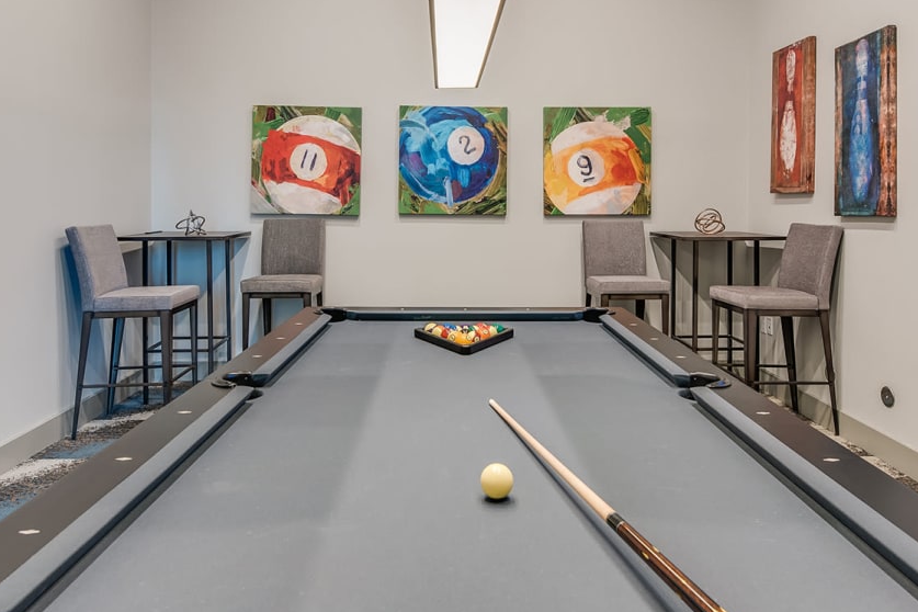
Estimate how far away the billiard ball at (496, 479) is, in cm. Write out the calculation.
Edge pixels: (496, 462), (496, 501)
Real size ≈ 6.3 cm
Size in pixels = 501 − 462 = 39 px
Focal length ≈ 690 px
Depth = focal length × real size ÷ size in pixels = 690 × 6.3 ÷ 39 = 111.5 cm
